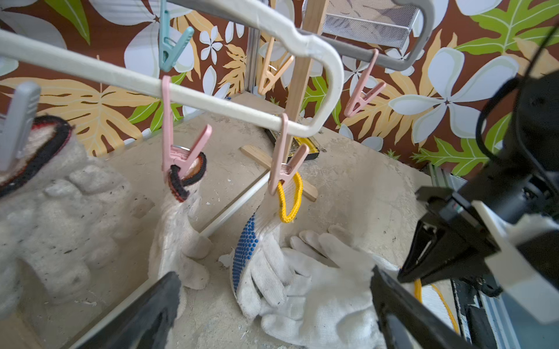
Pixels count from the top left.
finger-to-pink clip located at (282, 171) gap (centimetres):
10.6
